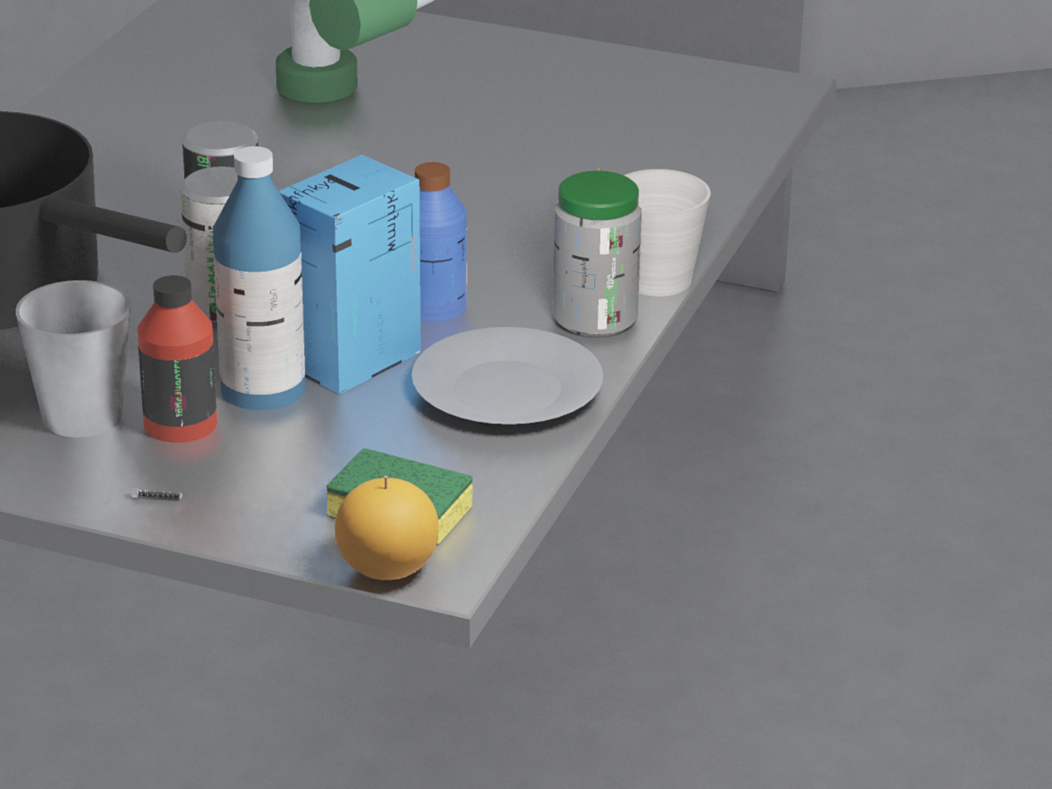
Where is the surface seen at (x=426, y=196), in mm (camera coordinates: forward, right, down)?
(2360, -84, -167)

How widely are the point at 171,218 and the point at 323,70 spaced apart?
287mm

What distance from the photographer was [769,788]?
10.820 ft

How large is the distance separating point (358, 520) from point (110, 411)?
30.4cm

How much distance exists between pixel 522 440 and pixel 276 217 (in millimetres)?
265

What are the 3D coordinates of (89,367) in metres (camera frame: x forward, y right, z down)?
(2.196, -0.344, -0.021)

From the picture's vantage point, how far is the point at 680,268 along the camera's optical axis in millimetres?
2437

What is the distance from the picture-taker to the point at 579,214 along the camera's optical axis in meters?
2.327

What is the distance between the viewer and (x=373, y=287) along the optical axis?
7.480 feet

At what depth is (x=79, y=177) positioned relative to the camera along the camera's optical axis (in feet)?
7.806

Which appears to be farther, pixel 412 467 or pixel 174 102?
pixel 174 102

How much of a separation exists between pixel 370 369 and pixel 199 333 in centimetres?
17.8

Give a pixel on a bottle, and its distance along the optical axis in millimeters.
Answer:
(441,245), 2368 millimeters

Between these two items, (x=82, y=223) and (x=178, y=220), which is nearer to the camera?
(x=82, y=223)

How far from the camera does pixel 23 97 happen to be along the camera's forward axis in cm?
462.7

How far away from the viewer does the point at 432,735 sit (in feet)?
11.083

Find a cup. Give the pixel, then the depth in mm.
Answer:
(76, 353), 2184 mm

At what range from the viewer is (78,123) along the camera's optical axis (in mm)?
2738

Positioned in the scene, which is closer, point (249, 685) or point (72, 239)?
point (72, 239)
